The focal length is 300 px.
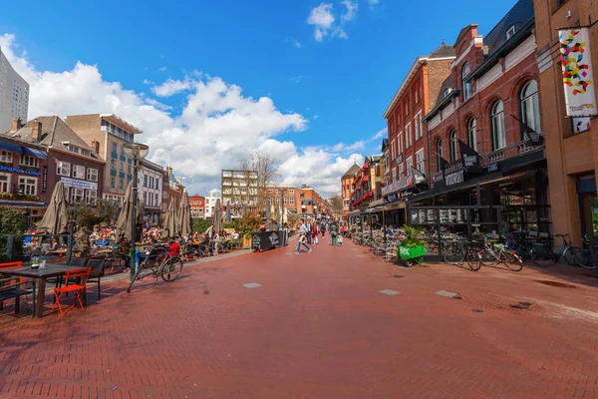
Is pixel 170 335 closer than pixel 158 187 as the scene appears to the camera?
Yes

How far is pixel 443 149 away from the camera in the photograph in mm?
21672

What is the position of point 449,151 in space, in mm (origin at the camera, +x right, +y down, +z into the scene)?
(10432, -3340, 20938)

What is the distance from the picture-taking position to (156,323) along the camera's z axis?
17.2 ft

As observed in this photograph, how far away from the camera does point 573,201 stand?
35.6 feet

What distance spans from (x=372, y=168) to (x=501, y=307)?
134 ft

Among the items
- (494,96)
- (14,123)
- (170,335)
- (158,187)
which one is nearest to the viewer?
(170,335)

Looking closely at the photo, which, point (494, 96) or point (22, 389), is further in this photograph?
point (494, 96)

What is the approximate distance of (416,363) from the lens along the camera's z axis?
3.68m

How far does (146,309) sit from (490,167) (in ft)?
51.5

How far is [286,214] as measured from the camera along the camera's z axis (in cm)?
4303

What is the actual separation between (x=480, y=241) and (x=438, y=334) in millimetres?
7643

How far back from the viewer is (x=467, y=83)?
1833cm

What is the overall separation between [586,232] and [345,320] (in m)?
10.9

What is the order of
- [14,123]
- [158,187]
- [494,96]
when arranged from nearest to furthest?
[494,96], [14,123], [158,187]

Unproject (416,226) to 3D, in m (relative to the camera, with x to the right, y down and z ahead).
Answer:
(6.44, 1.51, 16.67)

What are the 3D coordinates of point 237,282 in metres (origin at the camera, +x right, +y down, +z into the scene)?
(-1.76, 2.39, 8.70)

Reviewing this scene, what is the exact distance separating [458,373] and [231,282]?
650cm

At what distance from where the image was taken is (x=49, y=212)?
10820 mm

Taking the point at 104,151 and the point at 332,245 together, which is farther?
the point at 104,151

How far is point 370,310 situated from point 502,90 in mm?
14481

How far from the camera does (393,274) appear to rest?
32.0ft

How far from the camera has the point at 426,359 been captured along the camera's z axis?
12.4 ft
